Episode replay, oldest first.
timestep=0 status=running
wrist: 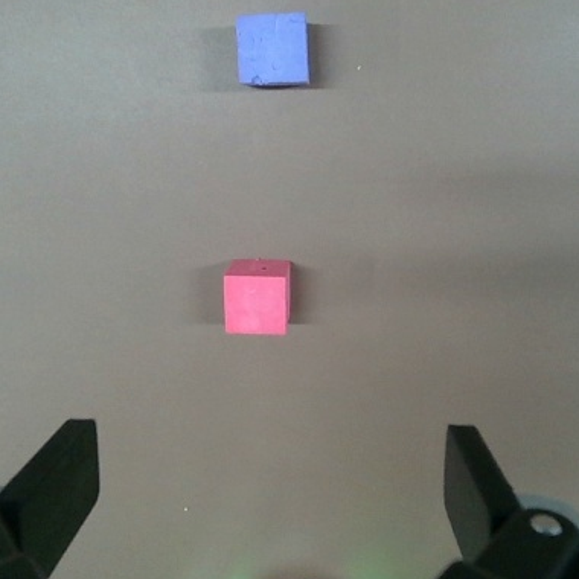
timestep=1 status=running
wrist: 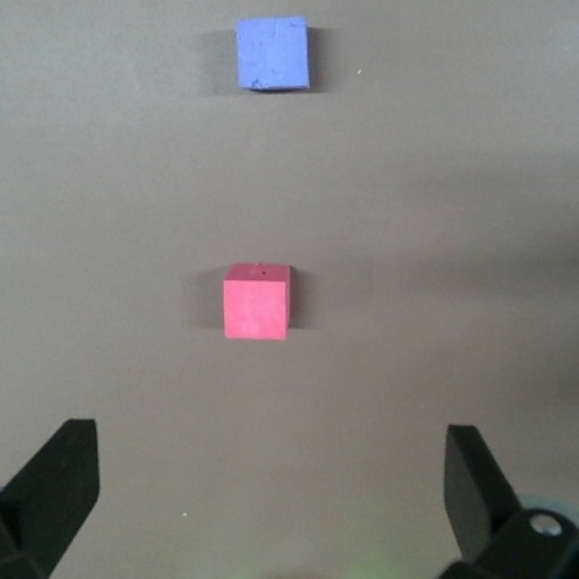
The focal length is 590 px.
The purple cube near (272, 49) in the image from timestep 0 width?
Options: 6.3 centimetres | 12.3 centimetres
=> 6.3 centimetres
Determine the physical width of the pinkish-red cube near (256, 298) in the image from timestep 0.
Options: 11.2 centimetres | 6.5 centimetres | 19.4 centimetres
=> 6.5 centimetres
